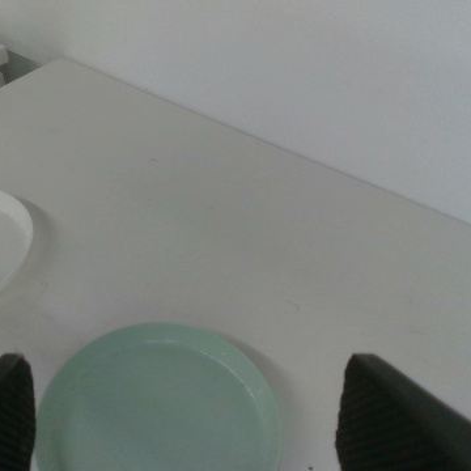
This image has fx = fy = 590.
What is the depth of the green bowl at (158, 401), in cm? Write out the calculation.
Real span ≈ 18.2 cm
Opposite edges: (43, 397), (274, 397)
Span in pixels = 274 - 43 = 231 px
Distance = focal length * real span / span in pixels = 590 * 18.2 / 231 = 46.5 cm
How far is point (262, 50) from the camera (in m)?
0.672
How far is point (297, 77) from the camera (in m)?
0.662
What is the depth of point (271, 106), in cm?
70.6
